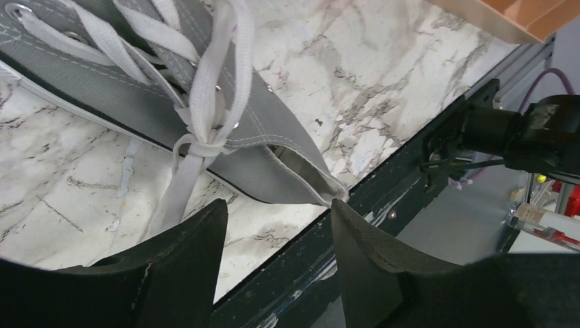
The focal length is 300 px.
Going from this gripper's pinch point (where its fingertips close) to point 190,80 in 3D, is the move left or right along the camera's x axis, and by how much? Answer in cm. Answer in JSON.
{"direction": "left", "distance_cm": 3.9}

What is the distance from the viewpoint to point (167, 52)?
12.7 cm

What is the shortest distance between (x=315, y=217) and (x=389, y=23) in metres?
0.20

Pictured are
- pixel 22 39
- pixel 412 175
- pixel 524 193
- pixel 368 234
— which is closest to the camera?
pixel 368 234

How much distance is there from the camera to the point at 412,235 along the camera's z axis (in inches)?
17.44

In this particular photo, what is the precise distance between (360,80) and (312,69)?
0.06 metres

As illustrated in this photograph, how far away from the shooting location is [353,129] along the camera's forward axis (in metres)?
0.30

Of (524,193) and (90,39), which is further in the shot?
(524,193)

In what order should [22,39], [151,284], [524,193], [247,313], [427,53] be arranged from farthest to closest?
1. [524,193]
2. [427,53]
3. [247,313]
4. [22,39]
5. [151,284]

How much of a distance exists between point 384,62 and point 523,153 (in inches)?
8.23

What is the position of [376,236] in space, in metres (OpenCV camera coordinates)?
(0.027, 0.022, 0.094)

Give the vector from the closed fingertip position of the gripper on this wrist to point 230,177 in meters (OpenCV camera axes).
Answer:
(-0.033, -0.012, 0.045)

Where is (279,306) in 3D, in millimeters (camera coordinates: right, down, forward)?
(-14, 146, 310)

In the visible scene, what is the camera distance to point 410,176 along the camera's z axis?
15.42 inches

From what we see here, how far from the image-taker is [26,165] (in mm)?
153

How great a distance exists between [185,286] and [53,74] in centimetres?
11.0

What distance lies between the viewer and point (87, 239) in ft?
0.59

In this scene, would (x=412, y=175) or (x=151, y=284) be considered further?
(x=412, y=175)

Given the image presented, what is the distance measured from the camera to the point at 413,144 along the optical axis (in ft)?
1.24

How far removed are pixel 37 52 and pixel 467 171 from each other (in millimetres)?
543

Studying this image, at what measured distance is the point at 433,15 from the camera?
322mm

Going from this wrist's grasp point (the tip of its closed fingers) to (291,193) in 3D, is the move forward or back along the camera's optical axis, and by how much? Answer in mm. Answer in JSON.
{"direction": "forward", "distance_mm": 59}

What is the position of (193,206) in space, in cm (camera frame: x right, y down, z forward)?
(-7.3, 2.9, 21.8)

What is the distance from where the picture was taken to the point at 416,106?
0.35 meters

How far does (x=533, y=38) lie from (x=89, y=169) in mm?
542

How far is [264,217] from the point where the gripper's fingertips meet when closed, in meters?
0.12

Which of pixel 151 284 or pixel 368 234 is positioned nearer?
pixel 151 284
